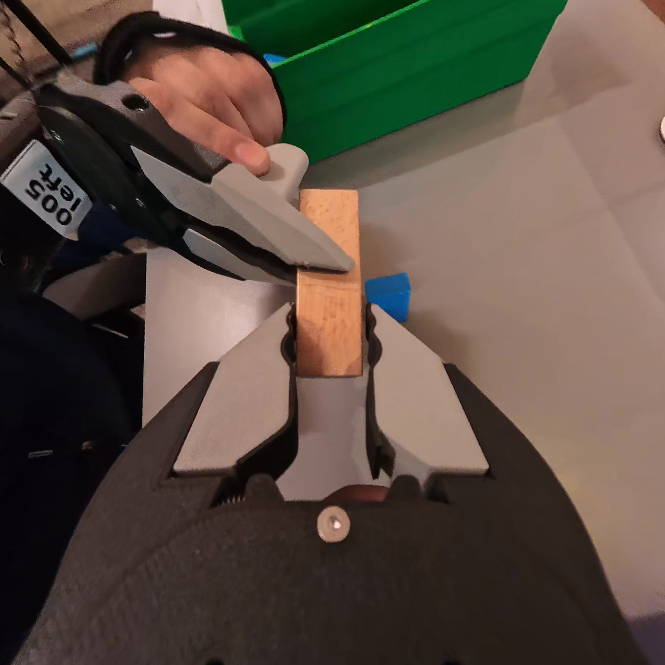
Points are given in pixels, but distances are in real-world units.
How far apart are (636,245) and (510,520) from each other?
287 millimetres

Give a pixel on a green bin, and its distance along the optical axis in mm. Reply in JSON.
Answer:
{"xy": [396, 72], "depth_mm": 243}

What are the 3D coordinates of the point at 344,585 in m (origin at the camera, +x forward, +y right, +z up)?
(0.043, 0.002, -0.039)

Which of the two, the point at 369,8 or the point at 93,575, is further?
the point at 369,8

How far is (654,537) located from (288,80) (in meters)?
0.408

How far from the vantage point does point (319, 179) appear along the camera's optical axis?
1.005 ft

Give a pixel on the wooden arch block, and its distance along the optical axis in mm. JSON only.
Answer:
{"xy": [329, 287], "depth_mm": 128}

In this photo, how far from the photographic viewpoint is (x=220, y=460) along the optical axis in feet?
0.210

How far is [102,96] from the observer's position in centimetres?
10.4

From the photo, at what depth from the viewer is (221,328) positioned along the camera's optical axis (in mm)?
276

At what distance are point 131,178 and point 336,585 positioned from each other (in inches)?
6.71

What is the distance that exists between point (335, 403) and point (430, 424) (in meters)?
0.166

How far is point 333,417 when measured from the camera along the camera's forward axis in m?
0.231

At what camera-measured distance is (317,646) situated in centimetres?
3.7

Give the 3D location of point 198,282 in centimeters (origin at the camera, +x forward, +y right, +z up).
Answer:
(29.8, -14.3, 5.3)

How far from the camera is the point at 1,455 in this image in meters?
0.245

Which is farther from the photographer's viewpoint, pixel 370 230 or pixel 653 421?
pixel 370 230

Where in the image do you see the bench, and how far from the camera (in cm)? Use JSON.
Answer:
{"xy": [504, 251], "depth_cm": 24.2}

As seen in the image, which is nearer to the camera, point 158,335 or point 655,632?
point 655,632

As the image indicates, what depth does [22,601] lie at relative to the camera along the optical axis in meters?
0.256
